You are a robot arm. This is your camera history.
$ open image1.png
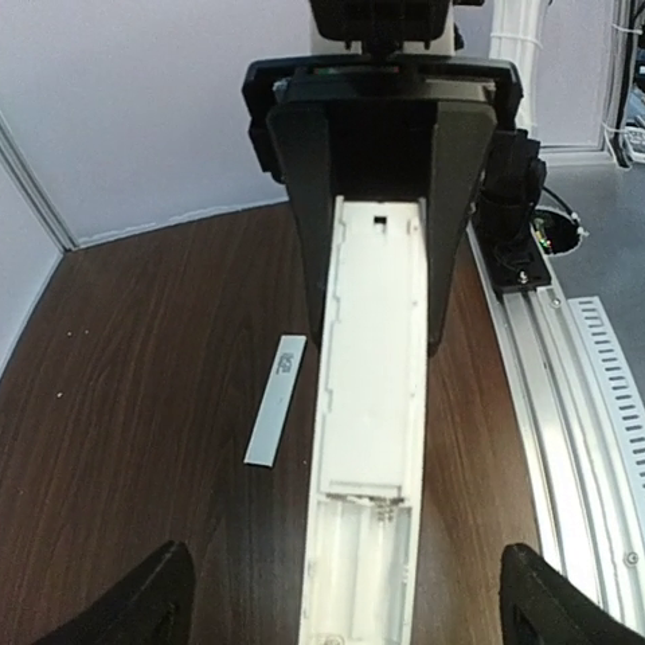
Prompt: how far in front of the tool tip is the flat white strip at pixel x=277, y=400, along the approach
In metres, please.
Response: Approx. 0.32 m

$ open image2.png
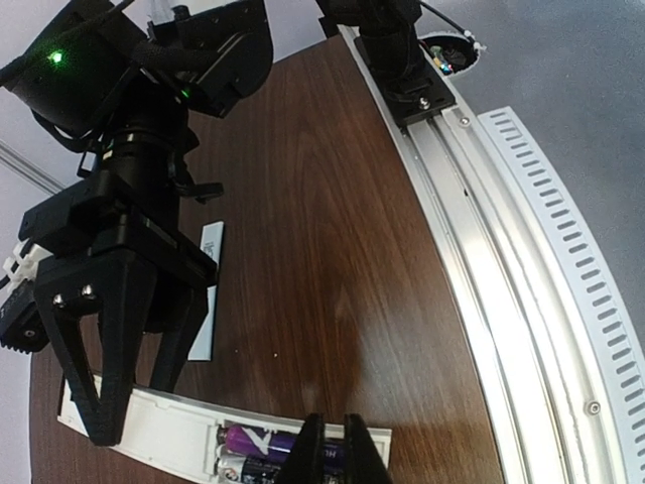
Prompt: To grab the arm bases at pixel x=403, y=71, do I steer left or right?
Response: Right

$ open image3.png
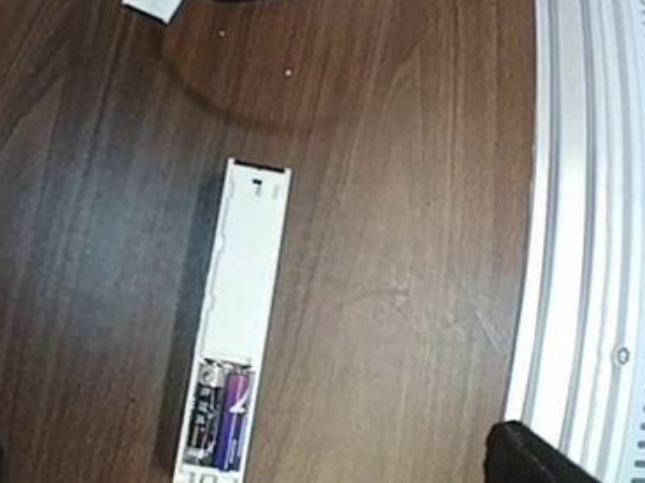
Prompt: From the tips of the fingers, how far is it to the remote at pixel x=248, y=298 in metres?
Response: Approx. 0.16 m

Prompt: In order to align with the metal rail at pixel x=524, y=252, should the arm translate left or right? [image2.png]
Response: Right

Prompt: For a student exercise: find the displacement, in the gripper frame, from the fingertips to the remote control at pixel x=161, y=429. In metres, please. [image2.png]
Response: 0.06 m left, then 0.02 m down, then 0.00 m forward

